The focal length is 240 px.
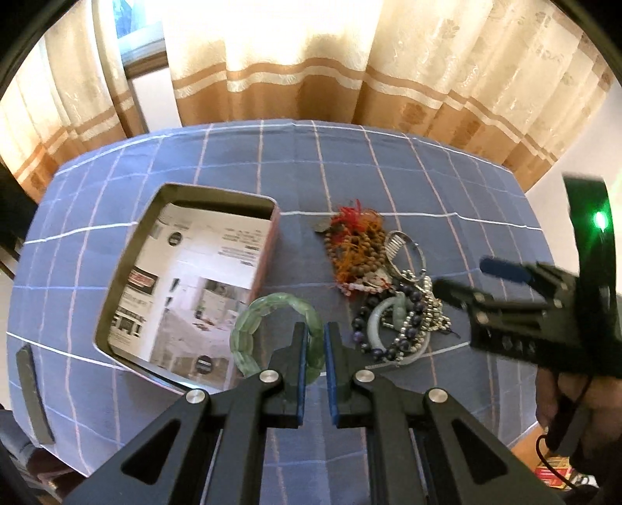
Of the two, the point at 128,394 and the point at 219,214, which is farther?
the point at 219,214

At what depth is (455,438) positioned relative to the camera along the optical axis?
44 mm

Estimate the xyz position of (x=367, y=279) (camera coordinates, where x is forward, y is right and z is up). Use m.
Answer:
(0.239, 0.055, -0.012)

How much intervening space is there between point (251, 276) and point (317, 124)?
0.290m

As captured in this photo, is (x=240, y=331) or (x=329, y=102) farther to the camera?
(x=329, y=102)

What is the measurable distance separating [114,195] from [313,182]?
30.8cm

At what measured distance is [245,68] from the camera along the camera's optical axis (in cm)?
43.3

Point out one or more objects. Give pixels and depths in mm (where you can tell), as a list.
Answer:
- round table (350,163): 331 mm
- open pink tin box (272,218): 221 mm
- silver bangle (408,249)
- green jade bracelet (257,315)

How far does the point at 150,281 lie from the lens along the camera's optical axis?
0.222m

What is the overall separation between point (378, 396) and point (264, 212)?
223 mm

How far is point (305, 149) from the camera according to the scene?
0.329m

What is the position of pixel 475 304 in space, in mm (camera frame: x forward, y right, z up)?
(127, 104, -24)

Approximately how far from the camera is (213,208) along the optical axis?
0.862ft

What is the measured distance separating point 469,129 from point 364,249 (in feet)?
3.166

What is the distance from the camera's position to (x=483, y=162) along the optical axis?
0.416 meters

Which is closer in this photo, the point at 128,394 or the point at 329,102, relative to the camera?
the point at 128,394

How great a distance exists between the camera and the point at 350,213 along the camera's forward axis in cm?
26.0

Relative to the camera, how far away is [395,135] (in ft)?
1.244
